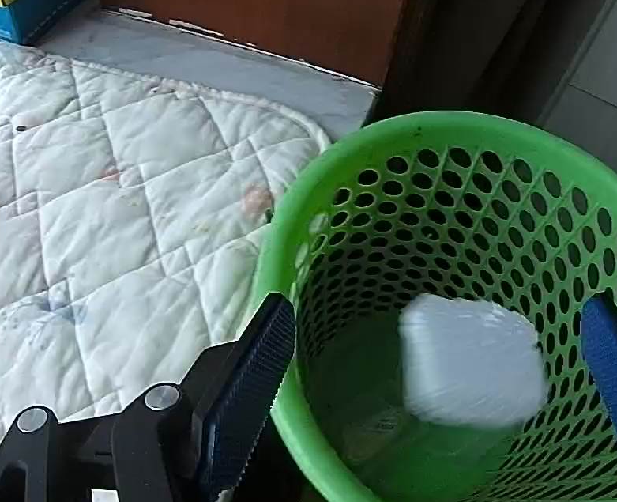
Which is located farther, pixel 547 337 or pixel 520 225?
pixel 547 337

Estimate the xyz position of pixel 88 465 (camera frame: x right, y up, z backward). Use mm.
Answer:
(-41, -39, -75)

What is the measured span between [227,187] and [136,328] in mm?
106

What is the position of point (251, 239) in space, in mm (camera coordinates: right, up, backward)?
(-34, 6, -288)

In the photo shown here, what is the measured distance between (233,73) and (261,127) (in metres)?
0.075

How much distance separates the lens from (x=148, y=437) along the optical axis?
7.5 cm

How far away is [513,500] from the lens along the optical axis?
11.51 inches

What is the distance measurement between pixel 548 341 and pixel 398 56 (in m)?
0.267

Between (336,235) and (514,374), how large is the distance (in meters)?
0.199

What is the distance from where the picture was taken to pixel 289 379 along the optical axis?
0.651ft

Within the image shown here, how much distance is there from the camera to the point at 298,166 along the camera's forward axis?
0.315 meters

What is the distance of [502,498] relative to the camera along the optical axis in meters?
0.310

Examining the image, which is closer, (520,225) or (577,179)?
(577,179)

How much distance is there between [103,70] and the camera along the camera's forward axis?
0.363 metres

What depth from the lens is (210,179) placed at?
0.310 m

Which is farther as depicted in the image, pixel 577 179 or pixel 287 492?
pixel 287 492

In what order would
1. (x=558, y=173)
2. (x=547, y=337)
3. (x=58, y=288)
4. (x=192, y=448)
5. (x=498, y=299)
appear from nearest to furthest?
(x=192, y=448) < (x=58, y=288) < (x=558, y=173) < (x=547, y=337) < (x=498, y=299)

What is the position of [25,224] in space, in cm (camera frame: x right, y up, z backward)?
(-19.1, 0.9, -28.5)

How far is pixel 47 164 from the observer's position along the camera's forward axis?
0.309 meters

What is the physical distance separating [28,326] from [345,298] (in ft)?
0.807

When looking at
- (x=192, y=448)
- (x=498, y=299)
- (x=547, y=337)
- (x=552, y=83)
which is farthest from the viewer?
(x=552, y=83)

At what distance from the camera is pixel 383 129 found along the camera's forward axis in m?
0.274

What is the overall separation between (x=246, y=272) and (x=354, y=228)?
0.270ft
